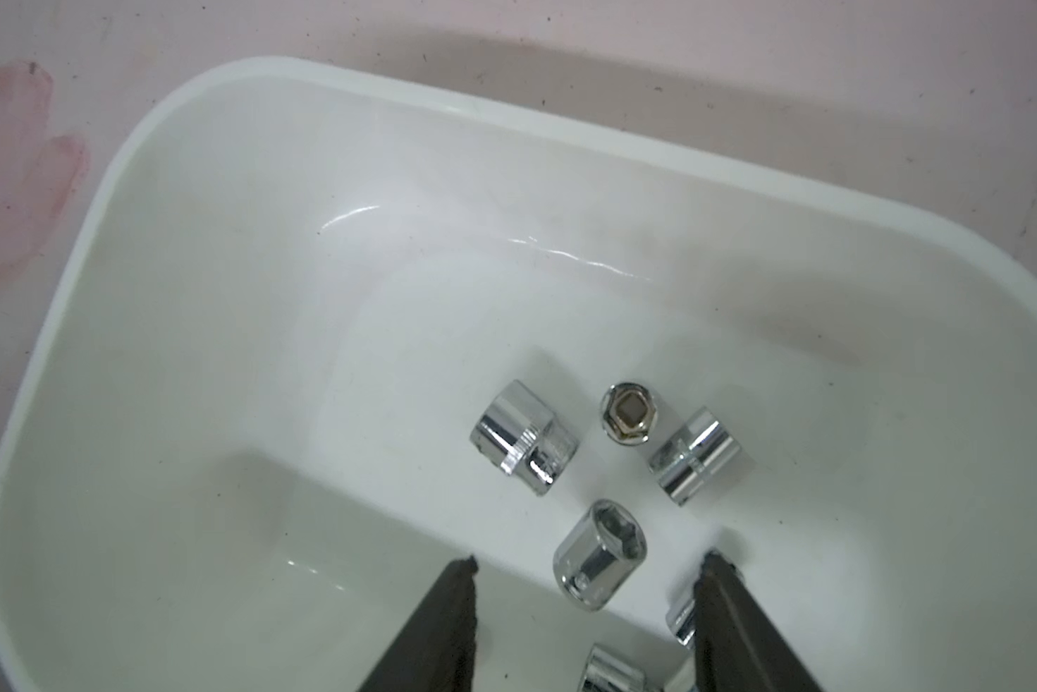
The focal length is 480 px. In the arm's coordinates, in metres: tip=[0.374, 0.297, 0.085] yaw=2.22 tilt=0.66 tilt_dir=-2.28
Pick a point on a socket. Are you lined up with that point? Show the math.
Socket: pixel (599, 580)
Going straight down, the gripper lands at: (611, 518)
Offset right in the picture ≈ -0.004 m
Offset up in the picture ≈ -0.017 m
Picture right, in the arm's axes = (cos(yaw), sin(yaw)) = (cos(2.22), sin(2.22)) = (-0.605, 0.797)
Picture up, in the arm's axes = (-sin(yaw), cos(yaw)) = (-0.797, -0.605)
Move = offset right · picture right + offset up · picture up = -0.004 · (-0.605, 0.797) + (-0.017) · (-0.797, -0.605) = (0.016, 0.007) m
Target = tip + move = (0.374, 0.297) + (0.016, 0.007) = (0.390, 0.304) m
Distance to move = √(0.016² + 0.007²) = 0.017 m
Lined up (within 0.02 m)? 0.017 < 0.02, so yes
